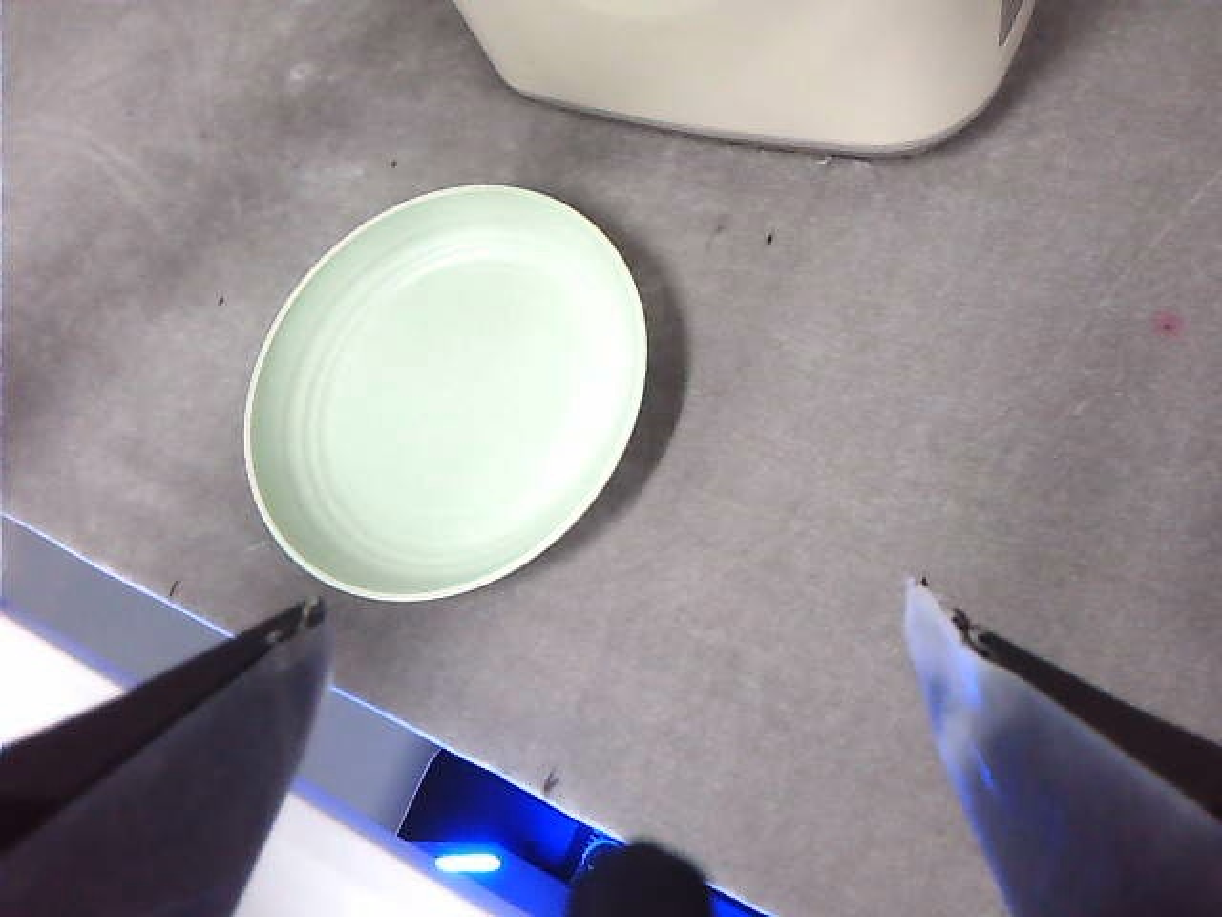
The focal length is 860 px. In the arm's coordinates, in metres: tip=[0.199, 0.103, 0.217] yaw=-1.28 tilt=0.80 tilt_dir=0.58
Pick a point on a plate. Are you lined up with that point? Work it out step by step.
Plate: pixel (447, 383)
Spot straight below the gripper: (776, 734)
Error right in the image ≈ -0.141 m
Error up in the image ≈ 0.156 m
Image right, in the arm's axes = (cos(yaw), sin(yaw)) = (cos(-1.28), sin(-1.28)) = (0.287, -0.958)
Image up, in the arm's axes = (-sin(yaw), cos(yaw)) = (0.958, 0.287)
Move = error right × image right + error up × image up = -0.141 × (0.287, -0.958) + 0.156 × (0.958, 0.287) = (0.109, 0.180) m
Target = tip + move = (0.199, 0.103) + (0.109, 0.180) = (0.308, 0.283) m
Length of the move = √(0.109² + 0.180²) = 0.210 m
Lined up (within 0.02 m)? 0.210 ≥ 0.02, so no
